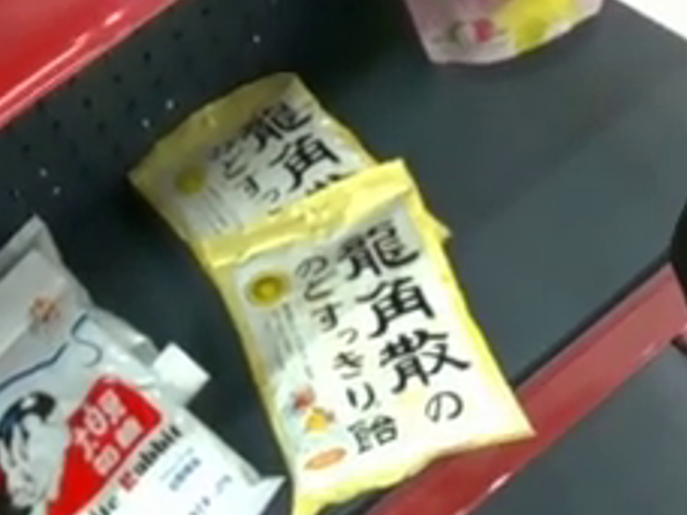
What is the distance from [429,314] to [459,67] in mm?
202

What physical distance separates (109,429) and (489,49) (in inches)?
13.52

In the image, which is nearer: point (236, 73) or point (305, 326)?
point (305, 326)

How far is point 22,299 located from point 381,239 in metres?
0.216

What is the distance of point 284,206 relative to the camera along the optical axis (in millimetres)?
623

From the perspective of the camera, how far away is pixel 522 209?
0.617 metres

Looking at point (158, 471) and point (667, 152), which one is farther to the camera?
point (667, 152)

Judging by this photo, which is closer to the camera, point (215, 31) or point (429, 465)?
point (429, 465)

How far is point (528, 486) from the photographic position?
92.0 centimetres

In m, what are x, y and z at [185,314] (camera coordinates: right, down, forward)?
(-0.099, 0.036, 0.613)

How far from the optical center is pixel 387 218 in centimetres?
60.3

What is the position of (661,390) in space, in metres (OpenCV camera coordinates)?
(0.285, 0.122, 0.947)

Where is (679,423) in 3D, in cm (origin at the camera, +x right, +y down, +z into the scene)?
(29.5, 14.9, 92.9)

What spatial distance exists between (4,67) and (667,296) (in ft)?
1.549

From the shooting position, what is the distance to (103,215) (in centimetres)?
67.0

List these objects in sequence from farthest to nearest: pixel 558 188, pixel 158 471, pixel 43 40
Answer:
pixel 558 188 > pixel 158 471 > pixel 43 40

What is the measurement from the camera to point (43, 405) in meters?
0.547

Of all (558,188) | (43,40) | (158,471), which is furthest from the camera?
(558,188)

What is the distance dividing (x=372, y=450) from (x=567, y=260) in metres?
0.166

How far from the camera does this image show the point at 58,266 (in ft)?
2.097

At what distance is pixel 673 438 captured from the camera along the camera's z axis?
92.2 centimetres

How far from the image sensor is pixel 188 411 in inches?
21.82

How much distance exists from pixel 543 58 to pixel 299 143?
170mm
